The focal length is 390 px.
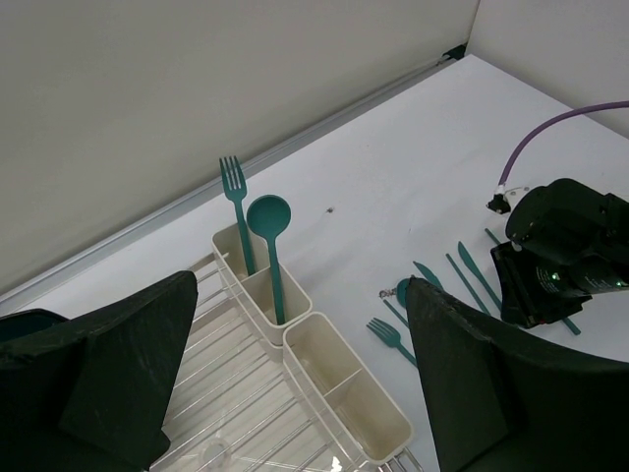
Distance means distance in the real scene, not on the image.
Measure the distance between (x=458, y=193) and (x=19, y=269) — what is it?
698mm

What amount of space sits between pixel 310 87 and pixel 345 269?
1.127ft

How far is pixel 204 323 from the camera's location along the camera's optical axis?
1.660ft

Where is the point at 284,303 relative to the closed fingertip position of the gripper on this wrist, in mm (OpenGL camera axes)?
(-25, -50, -257)

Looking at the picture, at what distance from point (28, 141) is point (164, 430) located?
0.38 meters

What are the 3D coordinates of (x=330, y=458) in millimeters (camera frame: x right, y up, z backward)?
(18, -243, -425)

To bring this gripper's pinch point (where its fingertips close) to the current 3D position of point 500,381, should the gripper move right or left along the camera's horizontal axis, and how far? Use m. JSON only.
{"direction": "right", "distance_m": 0.042}

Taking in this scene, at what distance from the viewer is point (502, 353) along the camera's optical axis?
2.91 inches

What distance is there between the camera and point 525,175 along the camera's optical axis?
25.86 inches

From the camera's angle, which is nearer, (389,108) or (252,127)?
(252,127)

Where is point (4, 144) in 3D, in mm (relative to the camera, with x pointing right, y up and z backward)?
(-363, 112, -447)

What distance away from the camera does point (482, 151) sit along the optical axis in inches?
27.22

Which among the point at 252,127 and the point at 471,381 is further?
the point at 252,127

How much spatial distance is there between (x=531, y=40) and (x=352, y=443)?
82.3 cm

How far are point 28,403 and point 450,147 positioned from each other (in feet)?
2.39

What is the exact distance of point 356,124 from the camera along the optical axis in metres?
0.74

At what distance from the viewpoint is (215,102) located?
1.938 feet

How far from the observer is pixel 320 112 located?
75.3cm

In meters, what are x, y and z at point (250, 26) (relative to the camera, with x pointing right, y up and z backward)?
(-0.090, 0.299, -0.537)

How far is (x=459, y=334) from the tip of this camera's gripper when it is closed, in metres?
0.07

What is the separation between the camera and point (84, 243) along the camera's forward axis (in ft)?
2.02

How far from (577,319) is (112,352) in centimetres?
59.2

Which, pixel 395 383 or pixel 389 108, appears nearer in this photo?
pixel 395 383

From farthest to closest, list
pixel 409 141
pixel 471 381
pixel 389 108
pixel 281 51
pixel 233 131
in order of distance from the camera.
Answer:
pixel 389 108
pixel 409 141
pixel 233 131
pixel 281 51
pixel 471 381

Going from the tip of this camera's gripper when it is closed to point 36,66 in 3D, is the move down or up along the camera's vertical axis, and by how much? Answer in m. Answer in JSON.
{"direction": "up", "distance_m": 0.205}

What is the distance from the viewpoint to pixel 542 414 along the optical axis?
0.06m

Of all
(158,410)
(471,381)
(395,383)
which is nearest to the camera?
(471,381)
